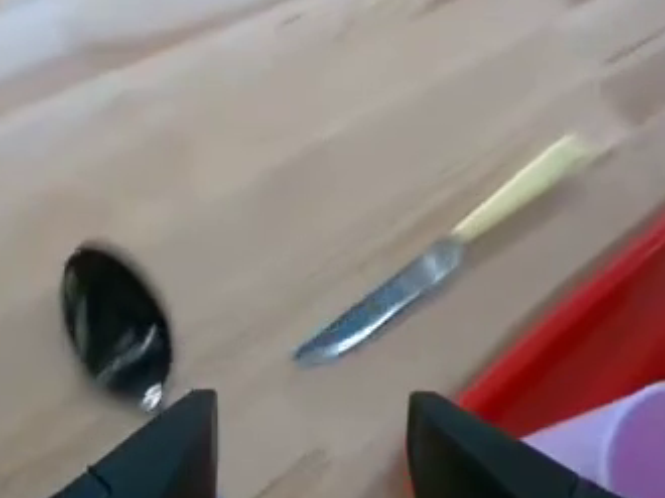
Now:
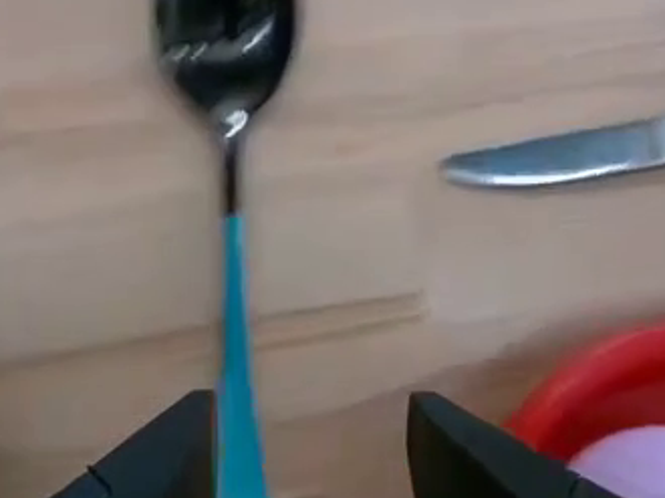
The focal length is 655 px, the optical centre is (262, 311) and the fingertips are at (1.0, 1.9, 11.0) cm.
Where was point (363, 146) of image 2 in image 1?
[240, 371]
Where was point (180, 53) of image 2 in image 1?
[104, 370]
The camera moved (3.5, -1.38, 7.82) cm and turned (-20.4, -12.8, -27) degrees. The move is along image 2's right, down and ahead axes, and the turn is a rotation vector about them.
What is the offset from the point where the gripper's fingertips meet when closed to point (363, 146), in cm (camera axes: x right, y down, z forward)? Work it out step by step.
Same point in image 1: (240, 371)
Lens distortion: small
Corrected for the turn = (240, 371) rotated by (20.4, 12.8, 27) degrees = (416, 159)
Parallax in x = 416 - 363 = 53 px
Pixels from centre = 416 - 262 = 154 px
Depth = (focal length * move right - pixels from centre * move ahead) / parallax = (655 * 3.5 - 154 * 7.82) / 53 = (2292.5 - 1204.28) / 53 = 1088.22 / 53 = 20.5 cm
Right of the camera = (x - centre x) * depth / focal length = (363 - 262) * 20.5 / 655 = 3.2 cm
Down from the camera = (y - centre y) * depth / focal length = (146 - 311) * 20.5 / 655 = -5.2 cm
From the fingertips = (right, down, depth) - fingertips = (3.2, -5.2, 20.5) - (1.0, 1.9, 11.0) = (2.2, -7.1, 9.5) cm
If I closed now, would that point be between the fingertips? no
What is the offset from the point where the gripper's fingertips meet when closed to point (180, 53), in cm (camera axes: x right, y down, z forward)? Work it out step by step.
Same point in image 1: (104, 370)
Lens distortion: small
Corrected for the turn = (104, 370) rotated by (20.4, 12.8, 27) degrees = (292, 95)
Parallax in x = 292 - 180 = 112 px
Pixels from centre = 292 - 262 = 30 px
Depth = (focal length * move right - pixels from centre * move ahead) / parallax = (655 * 3.5 - 30 * 7.82) / 112 = (2292.5 - 234.6) / 112 = 2057.9 / 112 = 18.4 cm
Right of the camera = (x - centre x) * depth / focal length = (180 - 262) * 18.4 / 655 = -2.3 cm
Down from the camera = (y - centre y) * depth / focal length = (53 - 311) * 18.4 / 655 = -7.2 cm
From the fingertips = (right, down, depth) - fingertips = (-2.3, -7.2, 18.4) - (1.0, 1.9, 11.0) = (-3.3, -9.1, 7.4) cm
If I closed now, would that point be between the fingertips? no
